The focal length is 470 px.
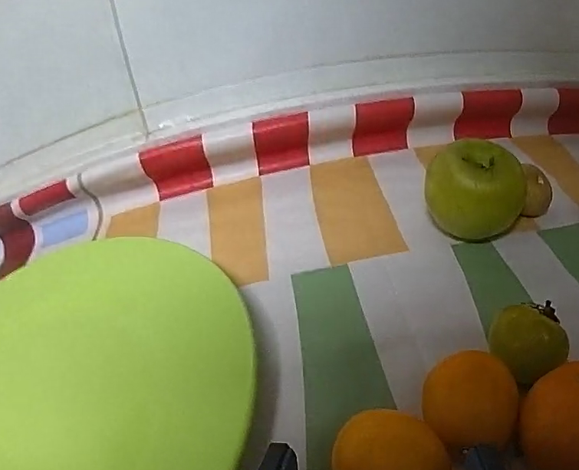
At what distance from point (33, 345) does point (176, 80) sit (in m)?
0.182

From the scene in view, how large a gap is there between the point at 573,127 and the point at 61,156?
37.0 cm

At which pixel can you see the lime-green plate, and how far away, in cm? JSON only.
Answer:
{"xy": [64, 398], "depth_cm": 18.1}

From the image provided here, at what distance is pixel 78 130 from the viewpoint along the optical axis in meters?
0.304

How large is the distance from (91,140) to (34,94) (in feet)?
0.184

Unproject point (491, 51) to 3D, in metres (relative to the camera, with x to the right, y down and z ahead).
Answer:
(0.134, -0.137, 0.297)

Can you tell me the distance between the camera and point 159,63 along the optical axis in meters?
0.287

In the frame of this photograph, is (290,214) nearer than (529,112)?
Yes

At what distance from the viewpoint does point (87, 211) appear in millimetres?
316

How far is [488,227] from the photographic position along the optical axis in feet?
0.669

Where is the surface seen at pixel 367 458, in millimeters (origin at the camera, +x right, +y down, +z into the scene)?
(19, 57, 111)

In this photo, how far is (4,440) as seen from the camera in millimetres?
168

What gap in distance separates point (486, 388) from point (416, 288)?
0.255ft

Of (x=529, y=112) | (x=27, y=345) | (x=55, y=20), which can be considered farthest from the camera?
(x=529, y=112)

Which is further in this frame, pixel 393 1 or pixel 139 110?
pixel 139 110

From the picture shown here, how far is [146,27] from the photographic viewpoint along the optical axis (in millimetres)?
273

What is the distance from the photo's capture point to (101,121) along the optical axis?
30.3 centimetres

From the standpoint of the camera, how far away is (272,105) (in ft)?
0.998
